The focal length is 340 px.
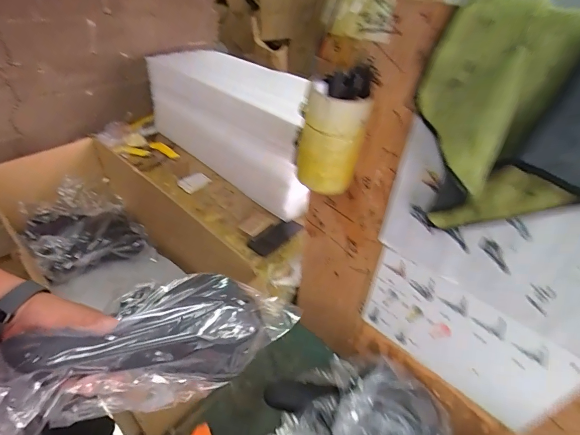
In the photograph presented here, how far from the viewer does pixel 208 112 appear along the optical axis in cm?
108.6

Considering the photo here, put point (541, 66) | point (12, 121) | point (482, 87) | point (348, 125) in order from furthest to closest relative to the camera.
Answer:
1. point (12, 121)
2. point (348, 125)
3. point (482, 87)
4. point (541, 66)

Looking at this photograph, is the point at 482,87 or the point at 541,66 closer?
the point at 541,66

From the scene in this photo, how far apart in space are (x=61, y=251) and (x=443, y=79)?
99.4 centimetres

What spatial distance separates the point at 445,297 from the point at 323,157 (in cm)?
27.9

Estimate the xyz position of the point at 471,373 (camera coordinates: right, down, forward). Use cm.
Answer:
(28.6, 24.6, 52.9)

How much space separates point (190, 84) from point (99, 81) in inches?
15.31

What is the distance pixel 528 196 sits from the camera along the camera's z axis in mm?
353

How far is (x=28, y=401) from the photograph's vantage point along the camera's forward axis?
1.091 ft

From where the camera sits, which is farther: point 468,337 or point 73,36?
point 73,36

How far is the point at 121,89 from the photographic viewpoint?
49.98 inches

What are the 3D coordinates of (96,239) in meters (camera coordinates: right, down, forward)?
(-0.544, 0.061, 0.946)

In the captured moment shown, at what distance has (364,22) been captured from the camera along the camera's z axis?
0.410 meters

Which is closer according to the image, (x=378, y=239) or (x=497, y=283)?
(x=497, y=283)

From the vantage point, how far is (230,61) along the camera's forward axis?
4.031ft

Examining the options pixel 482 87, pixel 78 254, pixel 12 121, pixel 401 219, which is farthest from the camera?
pixel 12 121

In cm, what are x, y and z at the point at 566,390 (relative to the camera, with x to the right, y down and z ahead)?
(35.2, 22.1, 42.7)

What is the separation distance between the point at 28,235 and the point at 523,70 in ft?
3.844

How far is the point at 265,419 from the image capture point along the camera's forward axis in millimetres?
673

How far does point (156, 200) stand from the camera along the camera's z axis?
0.890 meters

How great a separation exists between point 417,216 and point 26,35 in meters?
1.292

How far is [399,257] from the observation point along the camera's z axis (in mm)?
525

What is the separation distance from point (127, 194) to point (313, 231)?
68.5 centimetres
